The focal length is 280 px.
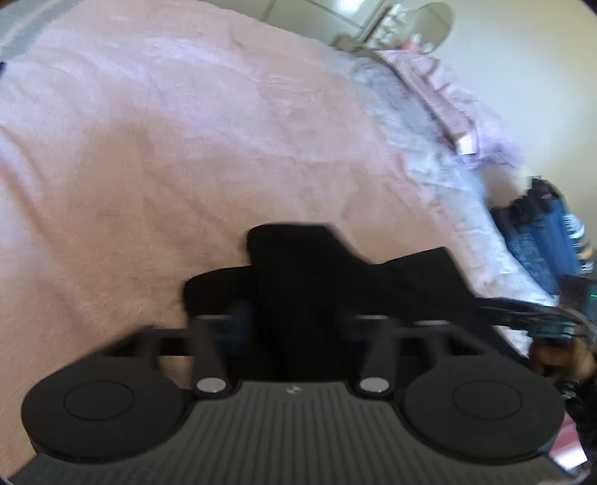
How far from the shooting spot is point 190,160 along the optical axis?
246 millimetres

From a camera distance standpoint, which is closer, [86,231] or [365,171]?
[86,231]

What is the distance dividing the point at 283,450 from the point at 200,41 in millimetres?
650

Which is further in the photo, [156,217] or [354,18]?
[354,18]

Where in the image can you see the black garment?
(335,272)

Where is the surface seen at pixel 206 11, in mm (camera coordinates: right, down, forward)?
(-285, -731, 626)

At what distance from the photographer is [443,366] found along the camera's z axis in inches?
2.41

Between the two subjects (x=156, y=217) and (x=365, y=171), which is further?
(x=365, y=171)

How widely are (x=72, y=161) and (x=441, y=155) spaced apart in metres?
0.84

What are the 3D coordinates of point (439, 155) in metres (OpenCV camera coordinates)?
(0.418, -0.240, 0.698)

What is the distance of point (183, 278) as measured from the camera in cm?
17.2

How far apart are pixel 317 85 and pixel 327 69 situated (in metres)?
0.23

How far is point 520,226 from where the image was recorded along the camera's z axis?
1.931 feet

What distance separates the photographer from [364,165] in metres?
0.43

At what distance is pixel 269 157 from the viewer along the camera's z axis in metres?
0.32

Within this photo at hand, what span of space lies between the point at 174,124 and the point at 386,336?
293 mm

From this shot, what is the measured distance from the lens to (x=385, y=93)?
2.821 feet

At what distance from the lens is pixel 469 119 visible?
773 mm
